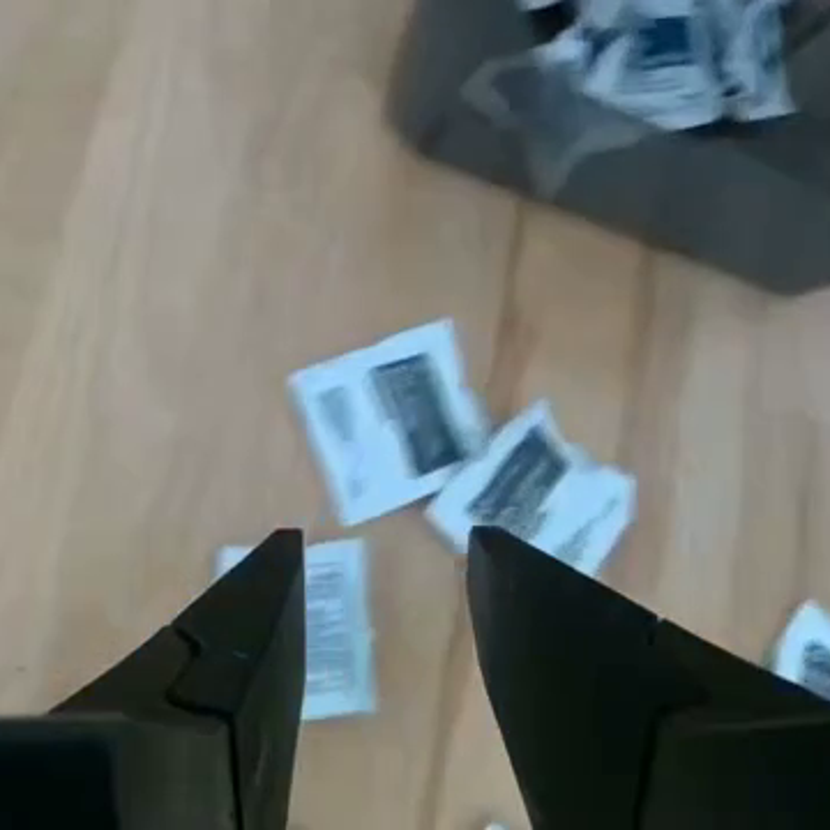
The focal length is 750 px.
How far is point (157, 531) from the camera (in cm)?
21.1
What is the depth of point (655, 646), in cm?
6.9
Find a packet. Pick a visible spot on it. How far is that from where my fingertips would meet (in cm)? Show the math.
Where the fingertips would meet: pixel (382, 553), depth ≈ 11.0 cm
Packet: pixel (328, 621), depth ≈ 21.4 cm
Ahead = object depth − fingertip depth = 21.4 − 11.0 = 10.4 cm
Right of the fingertips ≈ -0.6 cm
Down from the fingertips ≈ 3.8 cm
Total distance = √(ahead² + right² + down²) = √(10.4² + (-0.6)² + 3.8²) = 11.1 cm
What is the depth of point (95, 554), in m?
0.206
